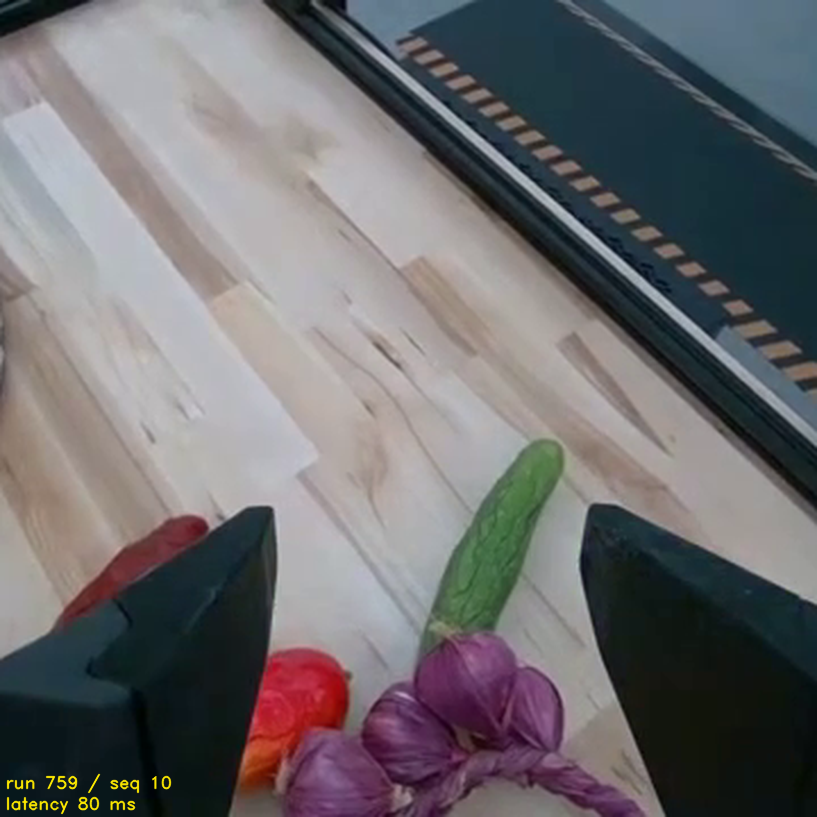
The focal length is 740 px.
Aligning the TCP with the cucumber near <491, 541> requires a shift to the right.
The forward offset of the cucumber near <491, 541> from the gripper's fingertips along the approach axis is 27.4 centimetres.
